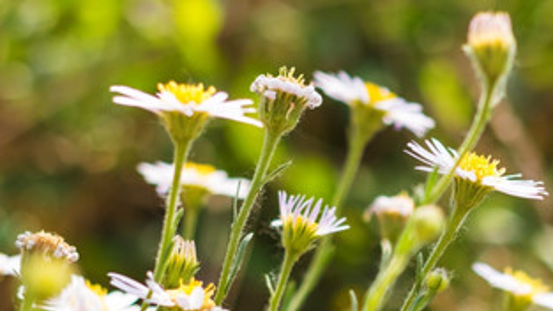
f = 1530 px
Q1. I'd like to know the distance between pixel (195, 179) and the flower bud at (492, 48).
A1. 7 centimeters or so.

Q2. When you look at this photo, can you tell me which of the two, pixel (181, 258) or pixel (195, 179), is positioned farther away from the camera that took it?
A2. Looks like pixel (195, 179).

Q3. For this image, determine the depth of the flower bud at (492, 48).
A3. Maybe 22 centimeters.

